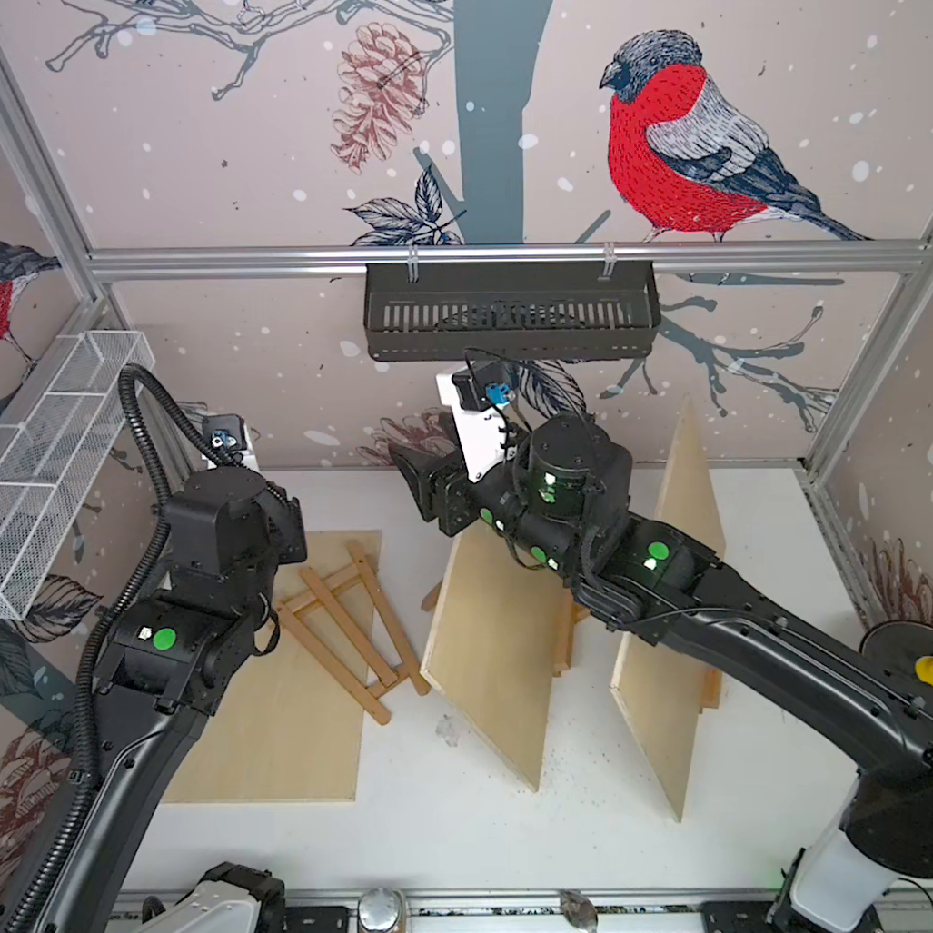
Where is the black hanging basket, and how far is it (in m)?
(409, 316), 0.949 m
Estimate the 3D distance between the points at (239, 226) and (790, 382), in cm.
92.0
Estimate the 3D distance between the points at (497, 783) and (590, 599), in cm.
47.7
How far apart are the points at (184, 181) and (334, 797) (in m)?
0.85
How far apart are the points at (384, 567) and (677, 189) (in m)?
0.70
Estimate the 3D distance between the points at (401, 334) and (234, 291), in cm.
28.6
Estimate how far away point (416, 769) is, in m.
0.88
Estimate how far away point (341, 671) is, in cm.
95.8
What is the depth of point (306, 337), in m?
1.07
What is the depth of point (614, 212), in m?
0.93
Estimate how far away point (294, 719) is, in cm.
92.4
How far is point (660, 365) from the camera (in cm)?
111.9
